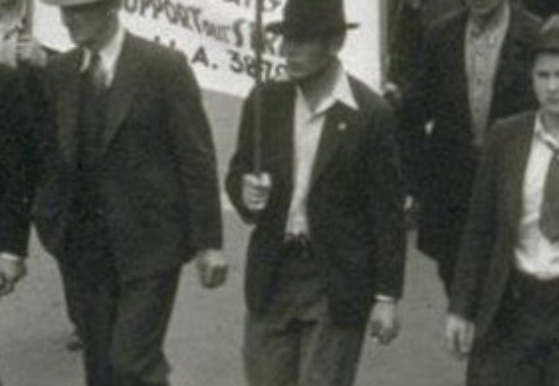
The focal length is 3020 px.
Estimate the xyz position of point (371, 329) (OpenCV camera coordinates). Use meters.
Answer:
(0.30, 0.45, 9.85)

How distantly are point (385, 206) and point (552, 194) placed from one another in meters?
0.75

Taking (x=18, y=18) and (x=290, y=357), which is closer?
(x=290, y=357)

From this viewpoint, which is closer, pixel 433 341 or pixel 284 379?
pixel 284 379

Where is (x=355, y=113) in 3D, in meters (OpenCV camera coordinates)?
(0.25, -0.26, 9.94)

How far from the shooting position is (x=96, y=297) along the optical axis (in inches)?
406

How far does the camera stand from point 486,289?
31.3 ft

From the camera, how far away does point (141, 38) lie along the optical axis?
10529 mm

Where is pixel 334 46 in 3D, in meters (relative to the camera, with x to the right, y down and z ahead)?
(0.18, -0.48, 9.99)

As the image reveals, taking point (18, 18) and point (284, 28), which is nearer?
point (284, 28)

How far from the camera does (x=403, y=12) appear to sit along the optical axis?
545 inches

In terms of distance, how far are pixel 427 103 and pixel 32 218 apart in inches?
69.6

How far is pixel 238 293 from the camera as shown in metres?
13.7

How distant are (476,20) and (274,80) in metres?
0.97

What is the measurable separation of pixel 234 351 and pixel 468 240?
3.29 metres

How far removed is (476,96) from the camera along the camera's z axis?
1131 cm

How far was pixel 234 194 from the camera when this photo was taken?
10.1m

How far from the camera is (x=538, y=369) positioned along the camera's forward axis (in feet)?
31.1

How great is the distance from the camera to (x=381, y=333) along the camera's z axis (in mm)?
9778

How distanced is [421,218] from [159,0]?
1312 millimetres

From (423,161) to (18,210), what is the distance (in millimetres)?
1774
